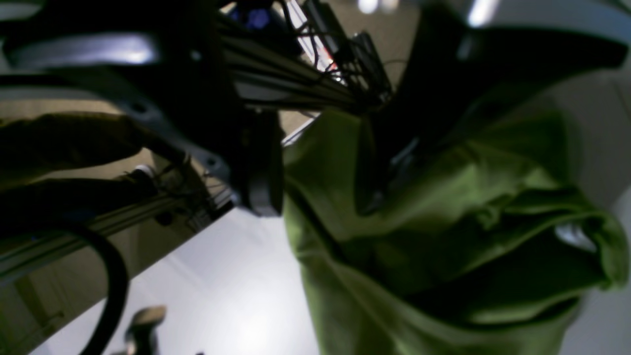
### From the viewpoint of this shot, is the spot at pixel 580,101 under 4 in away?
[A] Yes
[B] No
B

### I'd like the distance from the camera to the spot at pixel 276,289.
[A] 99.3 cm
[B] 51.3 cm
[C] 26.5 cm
C

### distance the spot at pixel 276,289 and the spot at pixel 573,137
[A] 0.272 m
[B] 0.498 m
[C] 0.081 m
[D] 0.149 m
A

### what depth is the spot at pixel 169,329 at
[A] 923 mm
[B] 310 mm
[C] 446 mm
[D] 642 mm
B

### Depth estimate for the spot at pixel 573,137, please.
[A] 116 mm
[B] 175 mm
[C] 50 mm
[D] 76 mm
B

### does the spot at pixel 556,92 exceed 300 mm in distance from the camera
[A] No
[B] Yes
A

